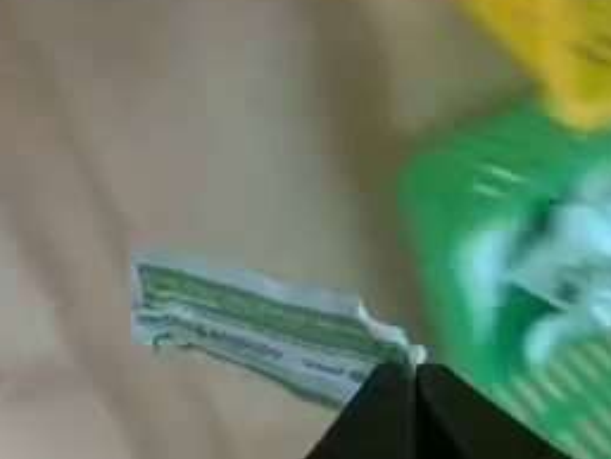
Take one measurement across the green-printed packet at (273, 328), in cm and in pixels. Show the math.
Physical size ≈ 1.4 cm
Edges: (262, 373), (285, 285)
Size in pixels = sqrt((285 - 262)^2 + (373 - 285)^2) = 91 px
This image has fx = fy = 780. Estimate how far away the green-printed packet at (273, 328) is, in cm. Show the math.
Depth = focal length * physical size / size in pixels = 780 * 1.4 / 91 = 12.0 cm
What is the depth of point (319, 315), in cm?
12.0
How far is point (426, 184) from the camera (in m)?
0.20
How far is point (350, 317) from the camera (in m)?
0.12
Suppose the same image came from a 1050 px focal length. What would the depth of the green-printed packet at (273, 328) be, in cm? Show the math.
Depth = focal length * physical size / size in pixels = 1050 * 1.4 / 91 = 16.2 cm
